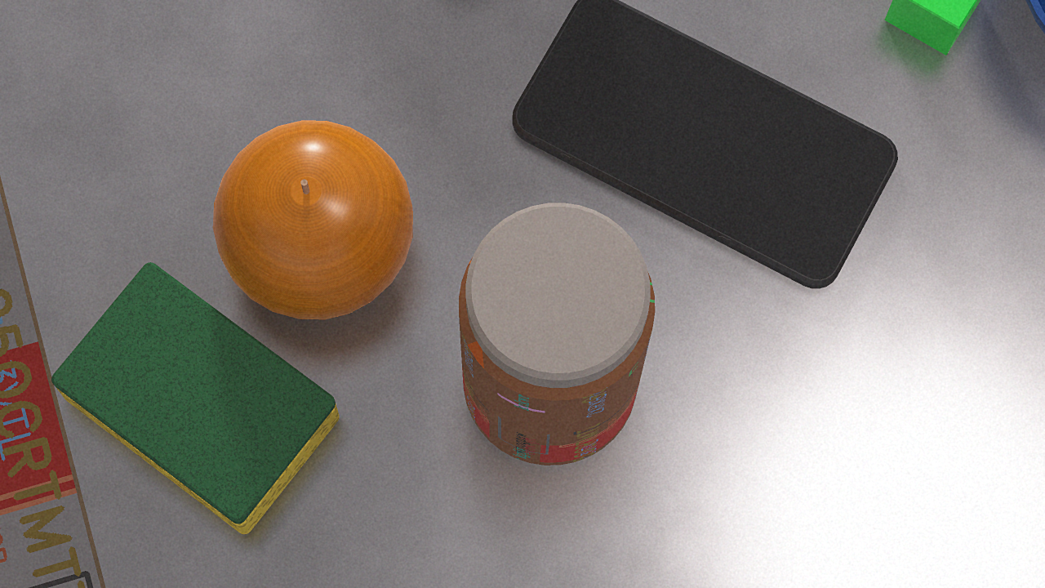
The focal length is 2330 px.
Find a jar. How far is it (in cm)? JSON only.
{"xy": [554, 332], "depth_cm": 79.5}
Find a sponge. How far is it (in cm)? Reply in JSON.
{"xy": [197, 397], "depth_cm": 89.7}
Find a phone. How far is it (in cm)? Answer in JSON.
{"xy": [705, 140], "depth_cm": 95.0}
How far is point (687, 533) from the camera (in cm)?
91.4
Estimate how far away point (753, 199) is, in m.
0.943
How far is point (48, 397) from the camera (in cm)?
164.4
